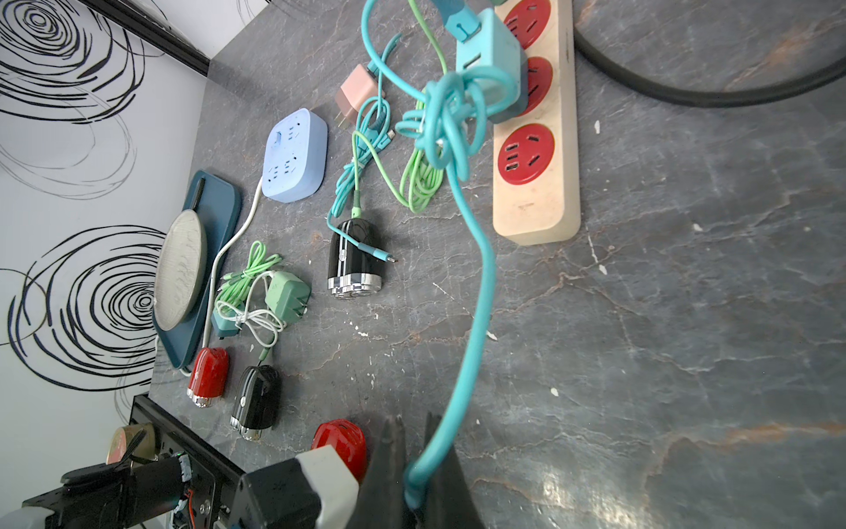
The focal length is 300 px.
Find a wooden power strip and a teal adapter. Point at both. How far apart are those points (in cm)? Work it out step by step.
Wooden power strip: pixel (535, 201), depth ≈ 18.2 cm
Teal adapter: pixel (491, 59), depth ≈ 16.3 cm
Gap in the image plane ≈ 7.6 cm
Depth gap = 18.2 - 16.3 = 1.9 cm
Straight-line distance = √(gap in the image plane² + depth gap²) = √(7.6² + 1.9²) = 7.8 cm
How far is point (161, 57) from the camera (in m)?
0.673
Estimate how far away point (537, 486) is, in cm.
18.5
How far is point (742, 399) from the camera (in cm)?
14.2
